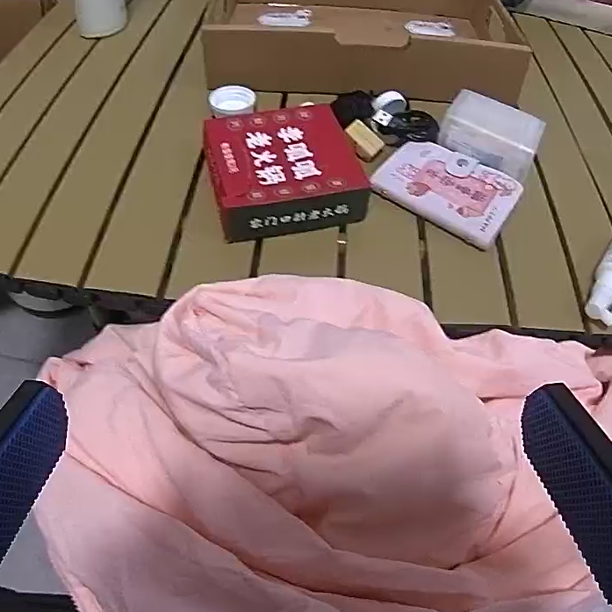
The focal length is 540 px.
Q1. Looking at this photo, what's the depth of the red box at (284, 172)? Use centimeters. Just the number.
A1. 38.4

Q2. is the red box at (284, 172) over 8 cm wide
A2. yes

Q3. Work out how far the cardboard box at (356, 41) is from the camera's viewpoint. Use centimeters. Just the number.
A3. 46.3

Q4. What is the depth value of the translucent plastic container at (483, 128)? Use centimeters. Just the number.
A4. 41.6

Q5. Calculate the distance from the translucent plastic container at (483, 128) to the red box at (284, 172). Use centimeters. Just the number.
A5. 17.0

